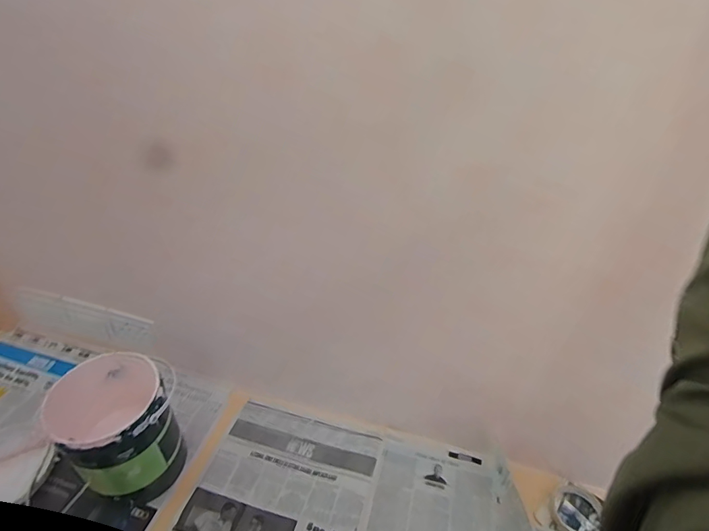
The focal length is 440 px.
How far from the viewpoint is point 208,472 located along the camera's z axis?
2.670ft

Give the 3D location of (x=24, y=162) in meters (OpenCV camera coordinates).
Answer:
(-0.573, -0.179, 0.767)

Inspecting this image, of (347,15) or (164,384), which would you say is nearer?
(347,15)

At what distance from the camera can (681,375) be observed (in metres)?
0.246

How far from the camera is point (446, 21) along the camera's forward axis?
589 mm

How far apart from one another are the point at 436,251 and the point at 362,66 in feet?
1.062

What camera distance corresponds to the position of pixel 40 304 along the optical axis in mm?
1032

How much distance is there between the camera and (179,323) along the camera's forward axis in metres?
0.949

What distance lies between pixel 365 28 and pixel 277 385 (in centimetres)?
66.7

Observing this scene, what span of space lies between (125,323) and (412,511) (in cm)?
70.0

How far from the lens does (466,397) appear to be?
0.839m

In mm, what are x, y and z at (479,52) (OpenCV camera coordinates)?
(176, -299, 621)

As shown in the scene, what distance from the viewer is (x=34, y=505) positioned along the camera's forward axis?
2.475 feet

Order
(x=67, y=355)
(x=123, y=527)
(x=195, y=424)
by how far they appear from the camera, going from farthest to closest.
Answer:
(x=67, y=355), (x=195, y=424), (x=123, y=527)

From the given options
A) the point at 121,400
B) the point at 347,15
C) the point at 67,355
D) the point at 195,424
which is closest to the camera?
the point at 347,15

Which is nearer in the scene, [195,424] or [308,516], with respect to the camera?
[308,516]

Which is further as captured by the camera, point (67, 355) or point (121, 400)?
point (67, 355)

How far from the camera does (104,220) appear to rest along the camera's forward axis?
2.829 ft

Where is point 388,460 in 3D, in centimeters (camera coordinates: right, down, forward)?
(6.5, 36.8, 83.2)

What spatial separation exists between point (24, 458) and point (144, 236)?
45.7cm

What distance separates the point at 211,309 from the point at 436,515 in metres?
0.576

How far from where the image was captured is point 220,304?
0.896 m

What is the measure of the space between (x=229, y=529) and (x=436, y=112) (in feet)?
2.466
